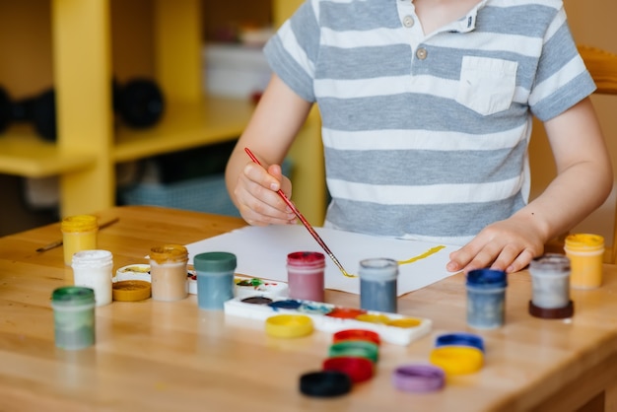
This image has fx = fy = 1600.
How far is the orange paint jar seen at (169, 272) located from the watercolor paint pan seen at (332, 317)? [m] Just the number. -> 0.17
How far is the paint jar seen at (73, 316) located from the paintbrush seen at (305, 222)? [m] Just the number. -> 0.30
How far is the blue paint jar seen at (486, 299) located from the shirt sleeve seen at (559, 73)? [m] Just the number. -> 0.46
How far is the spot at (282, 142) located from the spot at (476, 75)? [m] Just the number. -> 0.24
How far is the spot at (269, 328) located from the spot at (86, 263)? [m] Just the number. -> 0.19
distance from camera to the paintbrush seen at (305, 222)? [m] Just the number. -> 1.50
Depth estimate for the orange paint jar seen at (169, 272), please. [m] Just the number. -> 1.39
